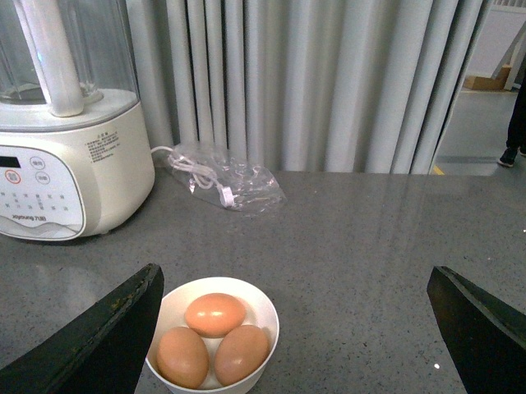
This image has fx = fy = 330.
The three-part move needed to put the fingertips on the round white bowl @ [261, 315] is 1.0 centimetres left, 18.6 centimetres down and 14.3 centimetres forward.
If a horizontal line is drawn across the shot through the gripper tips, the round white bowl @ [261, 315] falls below it.
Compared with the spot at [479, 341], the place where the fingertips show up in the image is higher.
